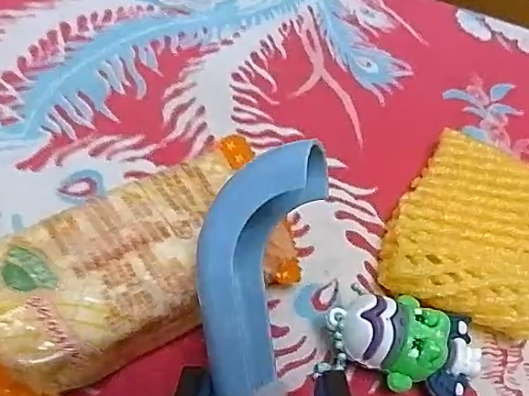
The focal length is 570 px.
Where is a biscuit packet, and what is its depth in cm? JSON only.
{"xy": [90, 288], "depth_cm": 13.0}
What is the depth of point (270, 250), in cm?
15.7
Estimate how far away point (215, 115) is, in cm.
20.5
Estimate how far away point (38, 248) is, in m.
0.132
